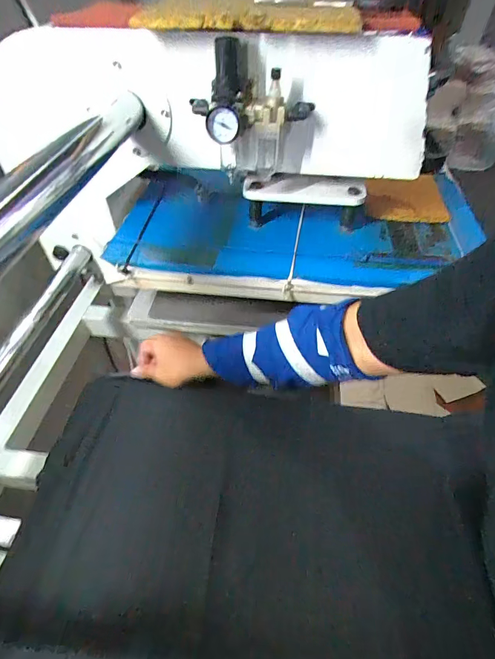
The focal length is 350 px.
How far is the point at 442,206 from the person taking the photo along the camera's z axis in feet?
1.880

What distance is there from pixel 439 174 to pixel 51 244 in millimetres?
684

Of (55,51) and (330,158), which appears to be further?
(330,158)

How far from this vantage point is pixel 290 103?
429 millimetres

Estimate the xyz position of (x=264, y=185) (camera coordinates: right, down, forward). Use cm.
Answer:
(2.6, -22.1, 54.5)

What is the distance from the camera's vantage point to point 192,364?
50.3cm

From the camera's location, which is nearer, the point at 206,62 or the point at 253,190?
the point at 206,62

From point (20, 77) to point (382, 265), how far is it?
568 millimetres

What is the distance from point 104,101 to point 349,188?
0.368 metres

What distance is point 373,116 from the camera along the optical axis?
62.0 centimetres

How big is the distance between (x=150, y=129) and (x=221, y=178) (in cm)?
12.2

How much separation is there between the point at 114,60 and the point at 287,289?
366 mm

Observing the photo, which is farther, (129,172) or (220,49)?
(129,172)

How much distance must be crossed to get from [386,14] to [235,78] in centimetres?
18.5

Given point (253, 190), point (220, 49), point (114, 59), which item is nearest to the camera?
point (220, 49)

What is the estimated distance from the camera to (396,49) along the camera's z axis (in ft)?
1.657

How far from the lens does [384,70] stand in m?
0.524

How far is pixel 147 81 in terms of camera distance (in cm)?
45.7

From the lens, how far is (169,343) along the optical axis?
0.540 metres

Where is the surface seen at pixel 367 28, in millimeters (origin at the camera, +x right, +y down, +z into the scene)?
(134, -337, 396)

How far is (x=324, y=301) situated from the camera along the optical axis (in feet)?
1.785

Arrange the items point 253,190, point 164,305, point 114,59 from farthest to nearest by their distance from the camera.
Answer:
point 164,305
point 253,190
point 114,59

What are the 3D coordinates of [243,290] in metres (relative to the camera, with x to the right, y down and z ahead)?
(-0.006, -0.061, 0.551)
